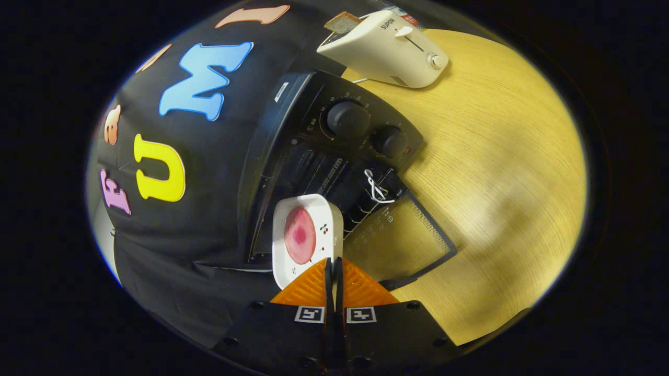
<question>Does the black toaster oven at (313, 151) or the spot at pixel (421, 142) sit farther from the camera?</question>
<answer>spot at pixel (421, 142)</answer>
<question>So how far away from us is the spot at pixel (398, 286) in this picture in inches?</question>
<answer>7</answer>
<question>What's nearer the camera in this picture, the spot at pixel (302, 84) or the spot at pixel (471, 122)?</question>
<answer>spot at pixel (302, 84)</answer>
